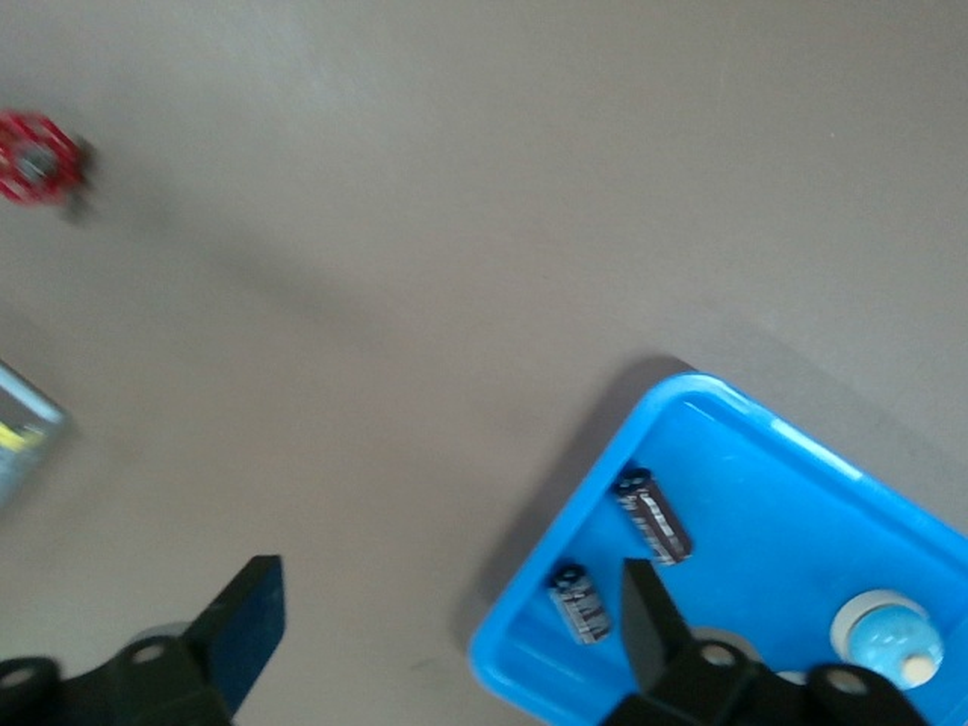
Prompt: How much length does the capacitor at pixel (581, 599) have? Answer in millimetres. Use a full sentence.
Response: The object referred to as the capacitor at pixel (581, 599) is roughly 52 millimetres long.

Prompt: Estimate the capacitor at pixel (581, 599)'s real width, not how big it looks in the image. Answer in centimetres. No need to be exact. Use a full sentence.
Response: The width across the capacitor at pixel (581, 599) works out to 3 centimetres.

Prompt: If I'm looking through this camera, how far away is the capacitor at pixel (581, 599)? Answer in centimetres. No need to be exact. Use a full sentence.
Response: The camera is separated from the capacitor at pixel (581, 599) by 39 centimetres.

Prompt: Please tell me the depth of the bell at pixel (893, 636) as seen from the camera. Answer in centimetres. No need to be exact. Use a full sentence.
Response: The distance between the lens and the bell at pixel (893, 636) is 39 centimetres.

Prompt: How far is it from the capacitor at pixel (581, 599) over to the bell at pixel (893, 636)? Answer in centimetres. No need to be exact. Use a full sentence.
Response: The segment joining the capacitor at pixel (581, 599) and the bell at pixel (893, 636) has a length of 21 centimetres.

